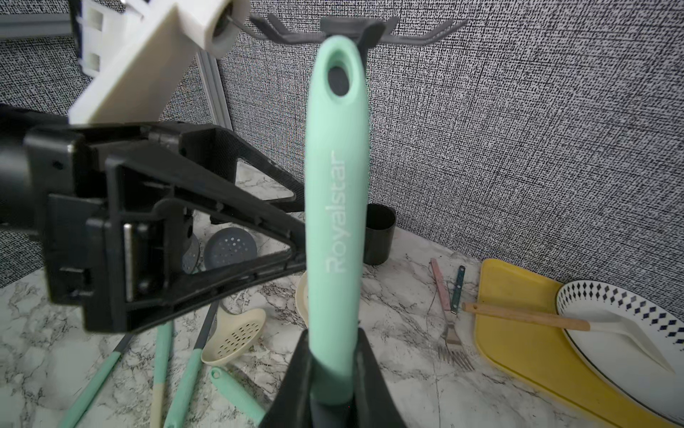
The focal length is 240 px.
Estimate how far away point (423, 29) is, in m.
0.419
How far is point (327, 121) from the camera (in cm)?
5.7
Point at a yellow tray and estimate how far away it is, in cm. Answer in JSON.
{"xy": [530, 351], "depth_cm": 39.0}
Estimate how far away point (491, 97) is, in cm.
41.2
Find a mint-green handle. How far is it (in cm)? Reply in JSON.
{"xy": [336, 149], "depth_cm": 5.8}
